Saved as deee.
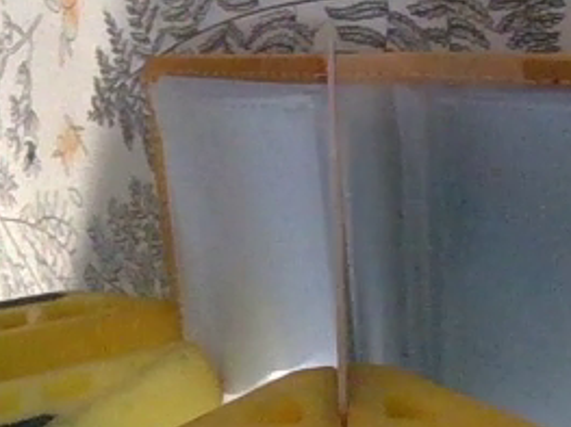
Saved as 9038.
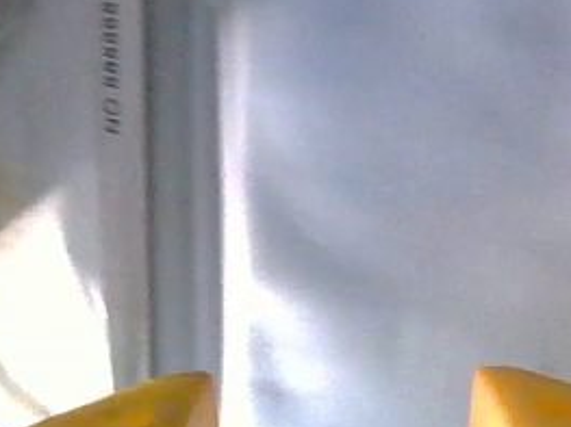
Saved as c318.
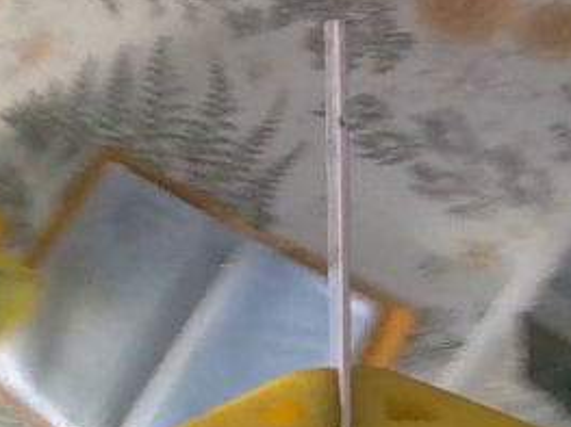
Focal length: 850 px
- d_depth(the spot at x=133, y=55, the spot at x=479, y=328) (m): 0.100
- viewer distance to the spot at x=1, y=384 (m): 0.349
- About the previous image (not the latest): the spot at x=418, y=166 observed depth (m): 0.109
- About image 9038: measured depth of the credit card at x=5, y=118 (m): 0.143
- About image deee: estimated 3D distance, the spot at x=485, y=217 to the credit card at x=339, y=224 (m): 0.027
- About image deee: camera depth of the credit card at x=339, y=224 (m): 0.140
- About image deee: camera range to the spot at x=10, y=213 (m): 0.308
